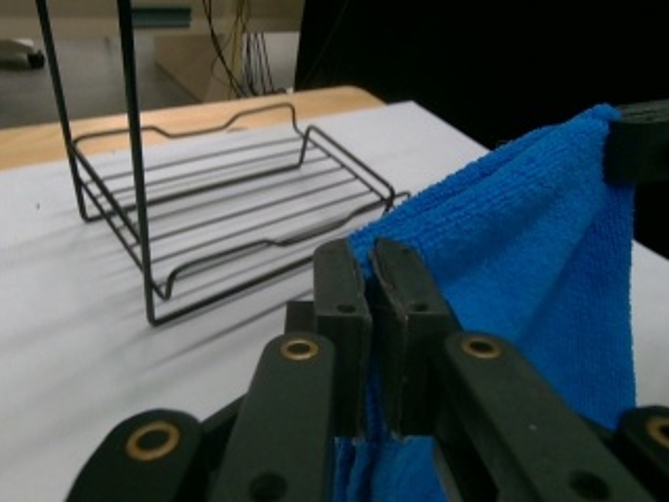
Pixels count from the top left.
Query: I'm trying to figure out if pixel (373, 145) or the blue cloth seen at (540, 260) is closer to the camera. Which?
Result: The blue cloth seen at (540, 260)
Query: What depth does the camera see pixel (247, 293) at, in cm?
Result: 29.2 cm
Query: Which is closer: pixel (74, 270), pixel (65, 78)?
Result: Pixel (74, 270)
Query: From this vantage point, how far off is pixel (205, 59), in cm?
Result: 163.4 cm
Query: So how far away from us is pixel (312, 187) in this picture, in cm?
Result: 40.7 cm
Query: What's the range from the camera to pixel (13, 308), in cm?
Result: 24.1 cm
